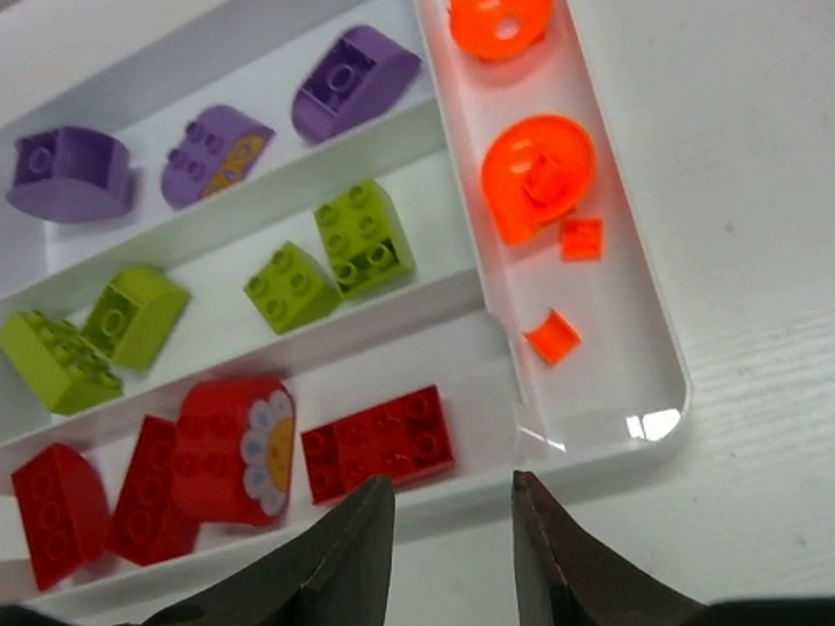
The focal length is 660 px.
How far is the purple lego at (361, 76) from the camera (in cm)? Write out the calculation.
Physical span ≈ 5.8 cm
Edges: (309, 141), (391, 40)
Apparent span = √((391 − 309)² + (141 − 40)²) = 130 px
Distance = focal length × physical span / apparent span = 660 × 5.8 / 130 = 29.4 cm
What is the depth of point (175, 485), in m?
0.266
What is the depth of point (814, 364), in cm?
23.5
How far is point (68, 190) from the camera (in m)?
0.333
